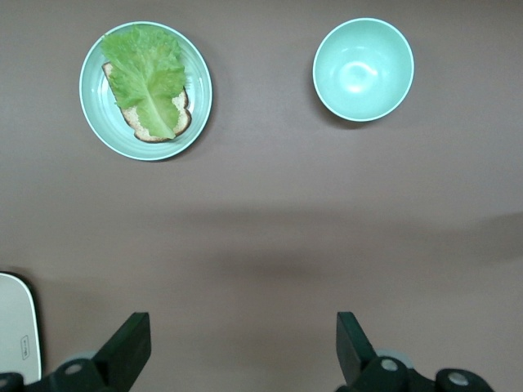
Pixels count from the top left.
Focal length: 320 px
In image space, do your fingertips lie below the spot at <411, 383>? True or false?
false
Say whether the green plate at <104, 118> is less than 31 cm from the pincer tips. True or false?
false
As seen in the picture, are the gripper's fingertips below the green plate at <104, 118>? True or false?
true
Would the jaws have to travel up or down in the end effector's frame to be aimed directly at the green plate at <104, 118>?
up
